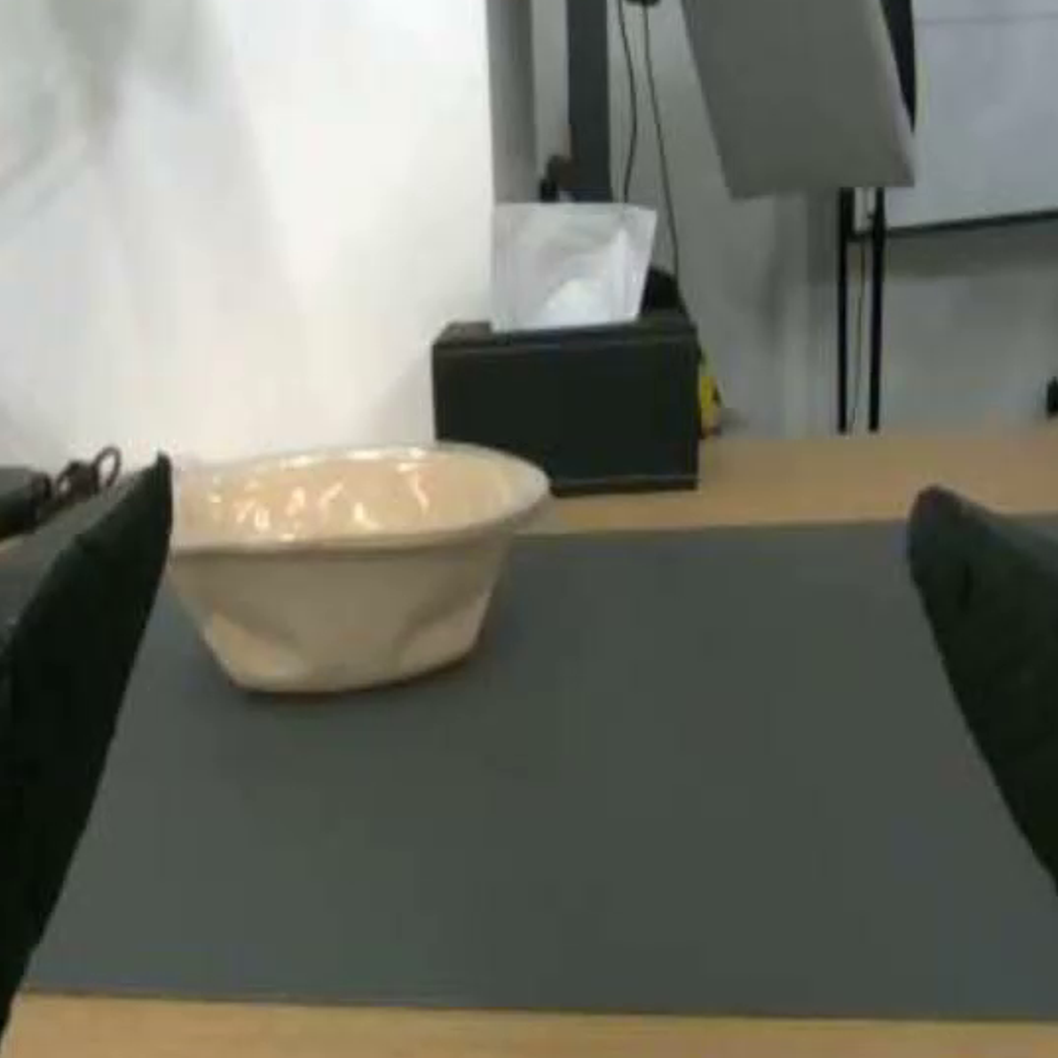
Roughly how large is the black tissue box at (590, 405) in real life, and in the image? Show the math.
Actual span: about 19.5 cm
Edge pixels: (436, 414), (697, 399)
Span in pixels = sqrt((697 - 436)^2 + (414 - 399)^2) = 261 px
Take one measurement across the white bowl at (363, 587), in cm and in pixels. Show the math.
Actual span: about 12.8 cm
Edge pixels: (353, 449), (371, 685)
Span in pixels = sqrt((371 - 353)^2 + (685 - 449)^2) = 237 px
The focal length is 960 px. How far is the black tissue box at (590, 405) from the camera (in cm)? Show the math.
Distance from the camera = focal length * actual span / span in pixels = 960 * 19.5 / 261 = 71.7 cm
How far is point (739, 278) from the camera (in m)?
2.866
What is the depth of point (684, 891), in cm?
33.2
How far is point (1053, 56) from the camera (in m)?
2.530
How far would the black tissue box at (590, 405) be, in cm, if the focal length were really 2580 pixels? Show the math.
Distance from the camera = focal length * actual span / span in pixels = 2580 * 19.5 / 261 = 192.8 cm
